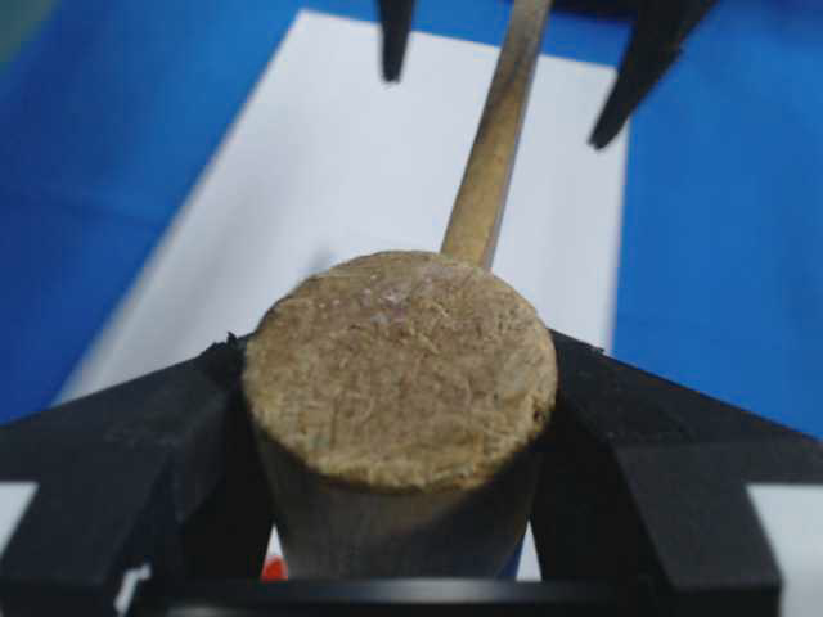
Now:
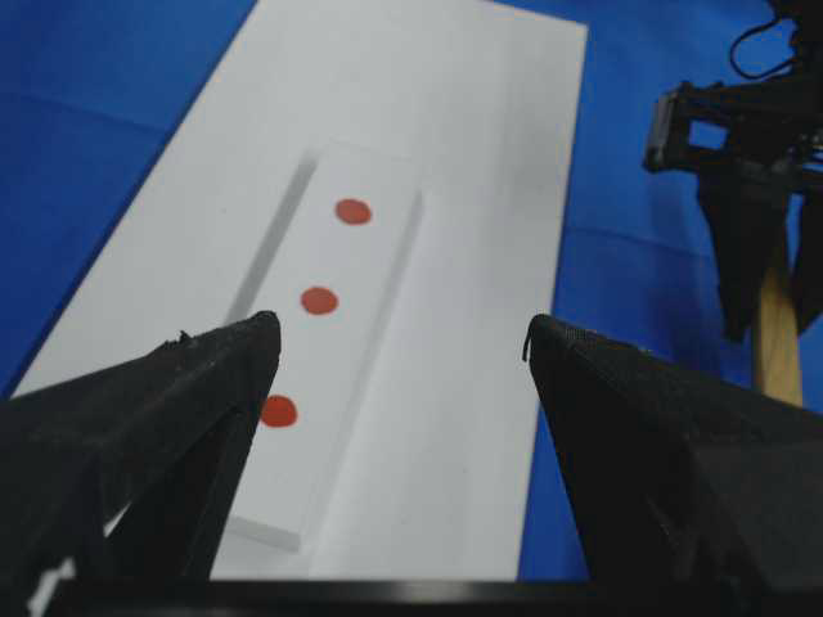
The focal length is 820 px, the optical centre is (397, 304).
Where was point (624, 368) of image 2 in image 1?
on the gripper
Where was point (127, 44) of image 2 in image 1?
[122, 118]
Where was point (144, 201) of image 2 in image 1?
[136, 303]
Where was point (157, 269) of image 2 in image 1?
hidden
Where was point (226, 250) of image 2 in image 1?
hidden
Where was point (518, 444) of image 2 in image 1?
hidden
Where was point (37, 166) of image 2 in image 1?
[20, 264]
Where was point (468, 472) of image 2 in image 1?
out of view
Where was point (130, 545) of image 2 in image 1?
on the gripper
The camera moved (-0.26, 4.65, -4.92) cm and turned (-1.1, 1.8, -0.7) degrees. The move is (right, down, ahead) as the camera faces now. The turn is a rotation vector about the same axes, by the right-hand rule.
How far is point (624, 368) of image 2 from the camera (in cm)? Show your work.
Match in image 1: it moves with the camera, so can't triangulate
Estimated depth ~ 12.3 cm
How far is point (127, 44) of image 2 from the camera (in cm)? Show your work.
Match in image 1: (122, 118)
Lens distortion: small
With the camera's turn undone = (122, 118) rotated by (1.1, -1.8, 0.7) degrees = (94, 96)
Parallax in y = 96 - 44 = 52 px
Pixels from centre = 96 - 304 = -208 px
Depth = (focal length * move down - pixels from centre * move ahead) / parallax = (820 * 4.65 - (-208) * (-4.92)) / 52 = (3813 - 1023.36) / 52 = 2789.64 / 52 = 53.6 cm
